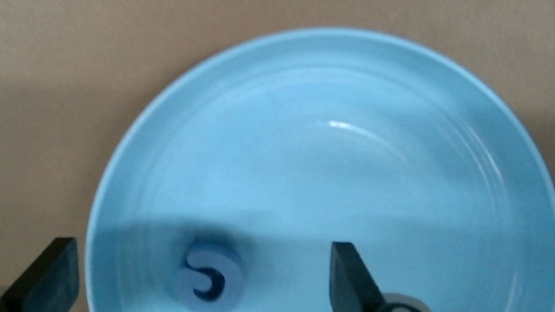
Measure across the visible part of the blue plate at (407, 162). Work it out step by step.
Real size ~ 18.6 cm
Edge pixels: (91, 208), (550, 180)
Size in the image = sqrt((550 - 91)**2 + (208 - 180)**2) = 460 px
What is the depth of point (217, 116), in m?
0.190
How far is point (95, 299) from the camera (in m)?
0.175
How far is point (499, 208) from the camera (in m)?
0.187
